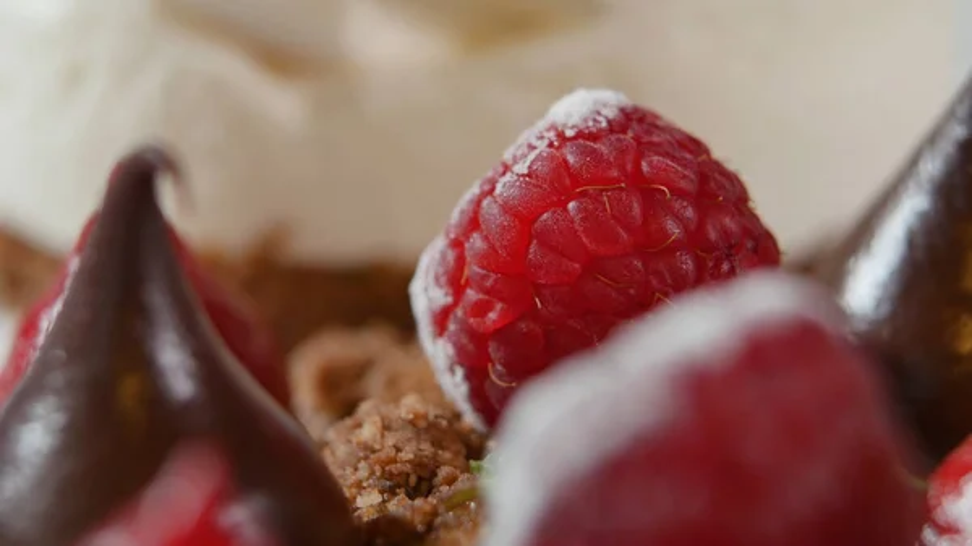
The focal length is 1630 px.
(1) Depth reading at the raspberry at [577, 243], in centimetres?
Solution: around 8.3 centimeters
(2) Depth reading at the point at [596, 248], in centimetres?
Solution: around 8.3 centimeters
(3) Depth reading at the point at [953, 345], in centimetres?
Solution: around 8.8 centimeters
(4) Depth reading at the point at [703, 258], in centimetres?
Solution: around 8.4 centimeters
(5) Depth reading at the point at [593, 104], in centimetres?
Solution: around 8.9 centimeters
(6) distance the point at [703, 258] and the raspberry at [577, 243]
(Unit: centimetres)
Solution: around 0.7 centimeters
(7) How far is the point at [596, 248] to the point at [953, 345], in centimetres?
Solution: around 2.1 centimeters
